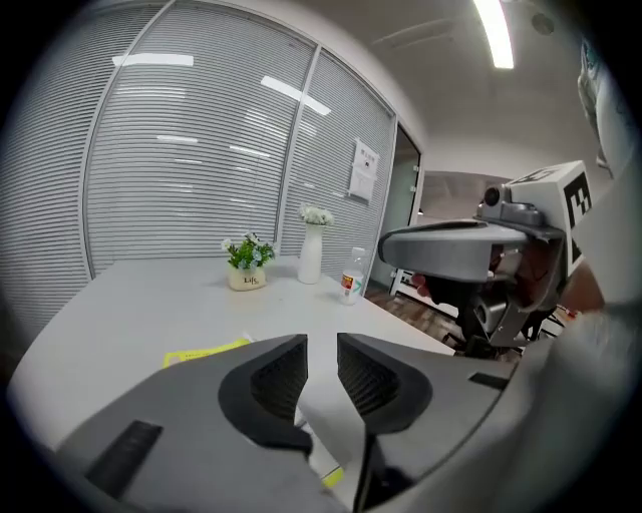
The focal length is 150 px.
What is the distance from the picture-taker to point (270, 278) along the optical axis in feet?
1.981

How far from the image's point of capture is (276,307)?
0.415 m

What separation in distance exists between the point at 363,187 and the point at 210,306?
4.498 ft

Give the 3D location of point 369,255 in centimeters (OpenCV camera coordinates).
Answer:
(52.1, -1.6, 165.6)

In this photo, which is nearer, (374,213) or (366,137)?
(366,137)

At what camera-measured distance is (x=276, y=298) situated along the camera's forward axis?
0.461 m

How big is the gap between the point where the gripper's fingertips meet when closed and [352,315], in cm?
35.3

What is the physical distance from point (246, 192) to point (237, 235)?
0.246 m

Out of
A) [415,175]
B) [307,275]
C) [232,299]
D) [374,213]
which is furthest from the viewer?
[415,175]

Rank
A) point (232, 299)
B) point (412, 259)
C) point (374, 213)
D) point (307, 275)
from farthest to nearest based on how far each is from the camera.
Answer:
point (374, 213) → point (307, 275) → point (232, 299) → point (412, 259)

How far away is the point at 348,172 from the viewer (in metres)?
1.140

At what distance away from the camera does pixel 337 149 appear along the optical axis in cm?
101.0

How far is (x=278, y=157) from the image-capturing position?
78.7 cm

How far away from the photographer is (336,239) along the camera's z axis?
49.97 inches

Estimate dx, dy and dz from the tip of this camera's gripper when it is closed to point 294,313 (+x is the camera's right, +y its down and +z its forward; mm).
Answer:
(-88, 102, 292)

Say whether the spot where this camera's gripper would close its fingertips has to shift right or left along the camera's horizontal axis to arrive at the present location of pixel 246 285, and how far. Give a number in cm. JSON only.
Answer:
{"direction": "left", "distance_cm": 26.1}

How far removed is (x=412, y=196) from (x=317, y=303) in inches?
95.04

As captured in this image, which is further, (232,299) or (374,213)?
(374,213)

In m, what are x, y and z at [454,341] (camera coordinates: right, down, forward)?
(1.569, 1.002, 1.322)

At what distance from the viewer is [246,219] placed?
0.790 meters

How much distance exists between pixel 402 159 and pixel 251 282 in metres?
2.806

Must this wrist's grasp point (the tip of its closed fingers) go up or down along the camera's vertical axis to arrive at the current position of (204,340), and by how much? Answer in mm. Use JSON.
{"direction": "down", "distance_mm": 117}

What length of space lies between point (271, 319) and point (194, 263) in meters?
0.558

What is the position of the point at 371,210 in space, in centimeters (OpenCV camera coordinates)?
(49.2, -47.5, 146.1)

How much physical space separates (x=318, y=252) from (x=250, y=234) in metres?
0.264

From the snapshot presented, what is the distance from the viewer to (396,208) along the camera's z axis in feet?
7.403

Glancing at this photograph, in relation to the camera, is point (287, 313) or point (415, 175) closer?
point (287, 313)
